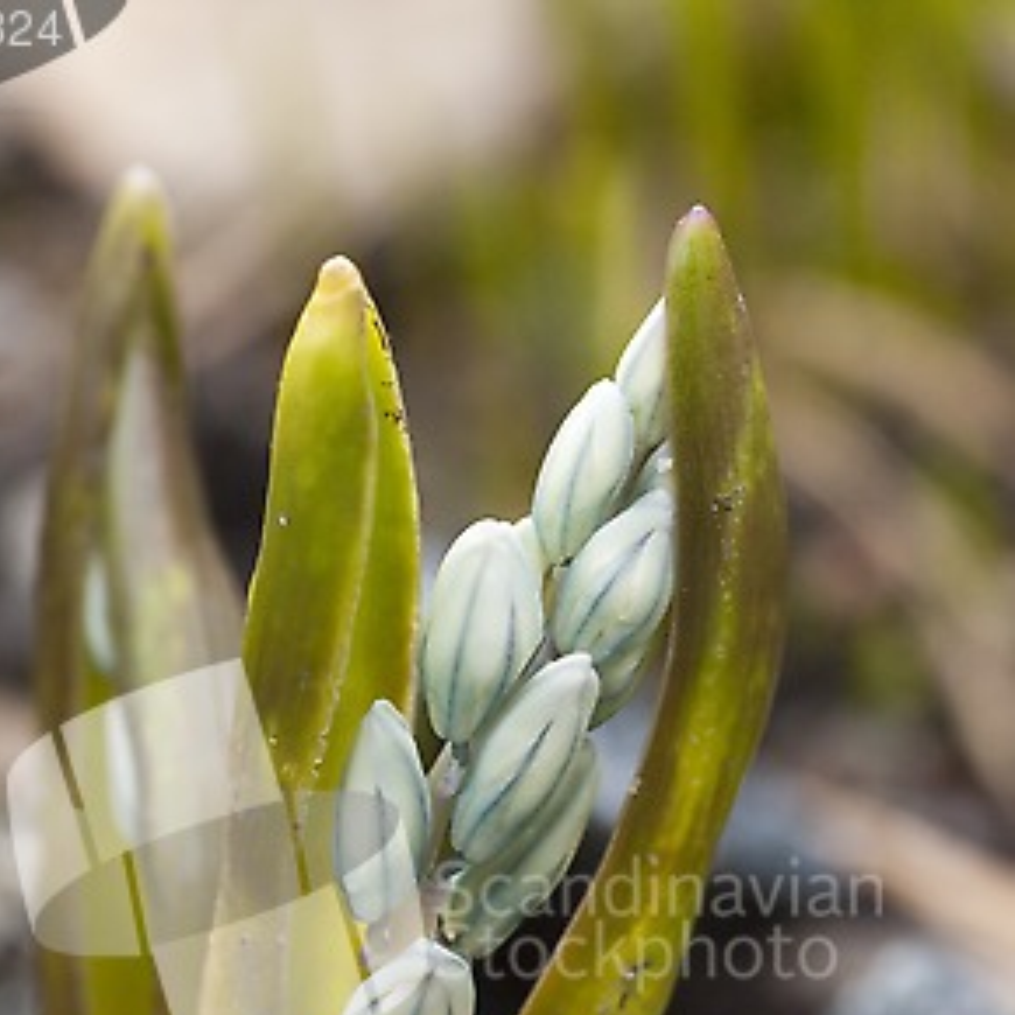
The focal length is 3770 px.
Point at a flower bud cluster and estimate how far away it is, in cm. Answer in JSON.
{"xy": [505, 729], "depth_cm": 18.3}
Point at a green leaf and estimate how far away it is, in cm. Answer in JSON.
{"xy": [113, 1006], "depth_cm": 21.0}
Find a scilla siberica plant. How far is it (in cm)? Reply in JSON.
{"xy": [418, 869], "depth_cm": 18.7}
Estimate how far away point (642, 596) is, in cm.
18.4
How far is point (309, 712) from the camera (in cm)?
18.5
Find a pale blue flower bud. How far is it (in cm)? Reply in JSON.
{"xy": [477, 628], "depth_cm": 18.1}
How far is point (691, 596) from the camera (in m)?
0.186
